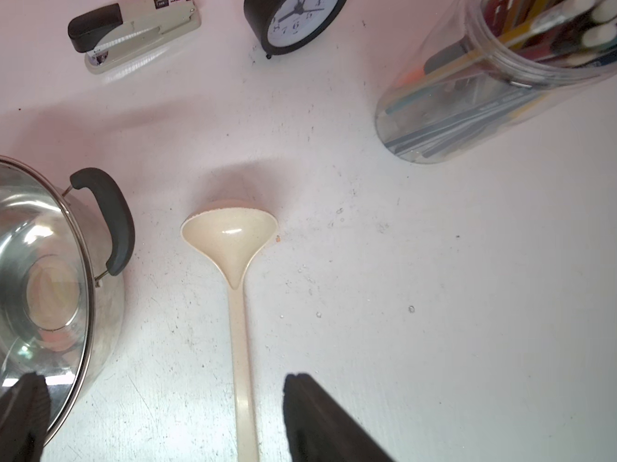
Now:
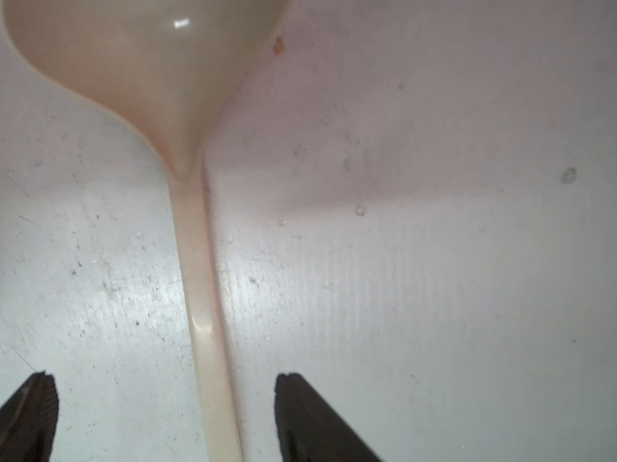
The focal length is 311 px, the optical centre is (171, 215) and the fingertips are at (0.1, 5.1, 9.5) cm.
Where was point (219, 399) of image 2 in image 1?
[246, 422]
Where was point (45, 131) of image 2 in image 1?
[172, 259]
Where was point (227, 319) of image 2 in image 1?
[253, 368]
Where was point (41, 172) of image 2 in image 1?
[166, 277]
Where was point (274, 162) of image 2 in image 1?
[277, 286]
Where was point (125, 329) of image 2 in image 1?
[195, 369]
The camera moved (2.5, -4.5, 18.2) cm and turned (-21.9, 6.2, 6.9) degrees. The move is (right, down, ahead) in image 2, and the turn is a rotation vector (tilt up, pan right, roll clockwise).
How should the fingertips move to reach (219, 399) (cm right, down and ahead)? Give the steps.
Same point in image 1: (246, 422)
Lens distortion: small
Without the rotation = (246, 422) rotated by (21.9, -6.2, -6.9) degrees = (216, 271)
Shift in y = 271 - 399 = -128 px
Pixels from centre = 271 - 215 = 56 px
Depth = (focal length * move down - pixels from centre * move ahead) / shift = (311 * (-4.5) - 56 * 18.2) / (-128) = (-1399.5 - 1019.2) / (-128) = -2418.7 / (-128) = 18.9 cm
Right of the camera: about 2.9 cm
Down from the camera: about 10.5 cm
From the fingertips = (right, down, depth) - fingertips = (2.9, 10.5, 18.9) - (0.1, 5.1, 9.5) = (2.8, 5.4, 9.4) cm
Between the fingers? no
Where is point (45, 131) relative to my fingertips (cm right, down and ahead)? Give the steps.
Same point in image 1: (172, 259)
Lens distortion: small
Without the rotation = (172, 259) rotated by (21.9, -6.2, -6.9) degrees = (136, 140)
Shift in x = 136 - 45 = 91 px
Pixels from centre = 136 - 171 = -35 px
Depth = (focal length * move right - pixels from centre * move ahead) / shift = (311 * 2.5 - (-35) * 18.2) / 91 = (777.5 - (-637)) / 91 = 1414.5 / 91 = 15.5 cm
Right of the camera: about -6.3 cm
Down from the camera: about -4.0 cm
From the fingertips = (right, down, depth) - fingertips = (-6.3, -4.0, 15.5) - (0.1, 5.1, 9.5) = (-6.4, -9.1, 6.0) cm
Between the fingers? no
